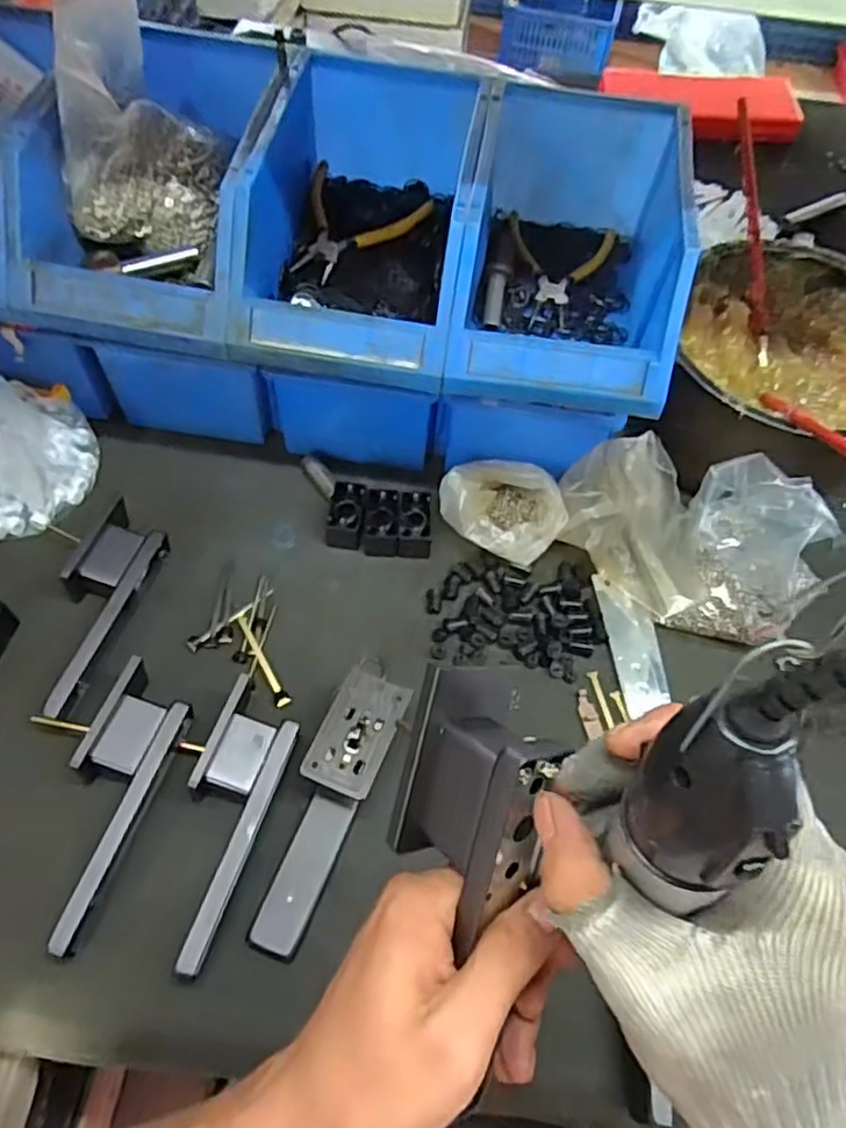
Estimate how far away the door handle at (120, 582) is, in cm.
56.9
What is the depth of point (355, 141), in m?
0.485
